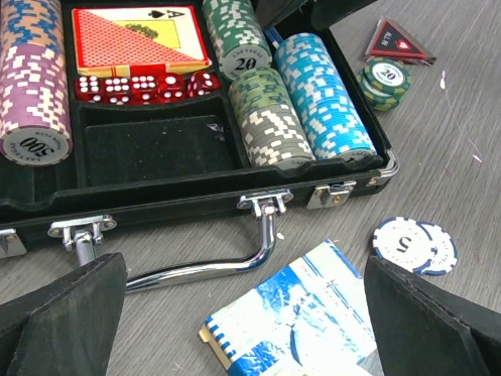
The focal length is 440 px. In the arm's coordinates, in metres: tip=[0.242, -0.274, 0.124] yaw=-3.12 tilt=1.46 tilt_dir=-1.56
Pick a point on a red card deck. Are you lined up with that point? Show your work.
Red card deck: pixel (137, 38)
Going straight down, the gripper lands at: (222, 342)
Gap right in the image ≈ -0.071 m
Gap up in the image ≈ 0.212 m
Image right, in the arm's axes = (cos(yaw), sin(yaw)) = (cos(-3.12), sin(-3.12)) = (-1.000, -0.022)
Image up, in the arm's axes = (-sin(yaw), cos(yaw)) = (0.022, -1.000)
Move = gap right · image right + gap up · image up = -0.071 · (-1.000, -0.022) + 0.212 · (0.022, -1.000) = (0.076, -0.210) m
New position = tip + move = (0.242, -0.274) + (0.076, -0.210) = (0.318, -0.484) m
Length of the move = √(0.076² + (-0.210)²) = 0.223 m
Lined up (within 0.02 m)? 0.223 ≥ 0.02, so no
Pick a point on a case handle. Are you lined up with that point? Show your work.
Case handle: pixel (208, 267)
Going straight down, the gripper lands at: (222, 342)
Gap right in the image ≈ -0.010 m
Gap up in the image ≈ 0.047 m
Image right, in the arm's axes = (cos(yaw), sin(yaw)) = (cos(-3.12), sin(-3.12)) = (-1.000, -0.022)
Image up, in the arm's axes = (-sin(yaw), cos(yaw)) = (0.022, -1.000)
Move = gap right · image right + gap up · image up = -0.010 · (-1.000, -0.022) + 0.047 · (0.022, -1.000) = (0.011, -0.047) m
New position = tip + move = (0.242, -0.274) + (0.011, -0.047) = (0.253, -0.321) m
Length of the move = √(0.011² + (-0.047)²) = 0.048 m
Lined up (within 0.02 m)? 0.048 ≥ 0.02, so no
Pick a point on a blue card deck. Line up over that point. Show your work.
Blue card deck: pixel (293, 333)
Going straight down, the gripper lands at: (222, 342)
Gap right in the image ≈ 0.037 m
Gap up in the image ≈ 0.006 m
Image right, in the arm's axes = (cos(yaw), sin(yaw)) = (cos(-3.12), sin(-3.12)) = (-1.000, -0.022)
Image up, in the arm's axes = (-sin(yaw), cos(yaw)) = (0.022, -1.000)
Move = gap right · image right + gap up · image up = 0.037 · (-1.000, -0.022) + 0.006 · (0.022, -1.000) = (-0.037, -0.007) m
New position = tip + move = (0.242, -0.274) + (-0.037, -0.007) = (0.205, -0.281) m
Length of the move = √((-0.037)² + (-0.007)²) = 0.038 m
Lined up to begin with (within 0.02 m)? 0.038 ≥ 0.02, so no
